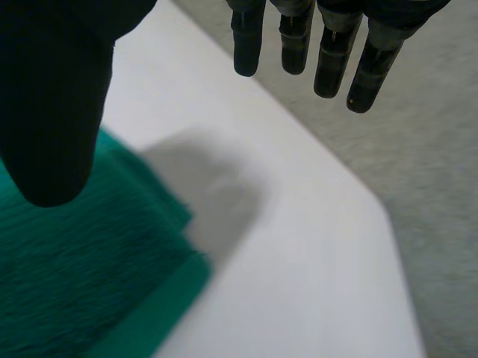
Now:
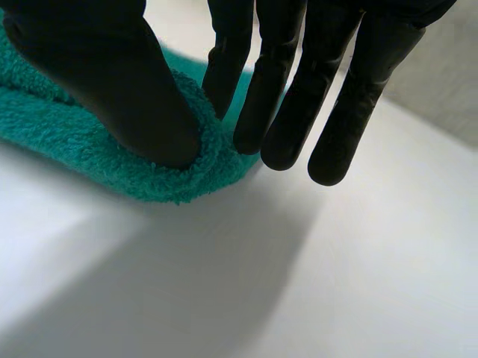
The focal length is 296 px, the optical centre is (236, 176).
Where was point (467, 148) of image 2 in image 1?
[323, 145]
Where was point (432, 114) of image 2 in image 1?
[296, 103]
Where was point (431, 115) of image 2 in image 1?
[295, 104]
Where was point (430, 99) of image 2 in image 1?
[296, 86]
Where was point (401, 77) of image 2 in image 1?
[271, 56]
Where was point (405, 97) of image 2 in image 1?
[273, 79]
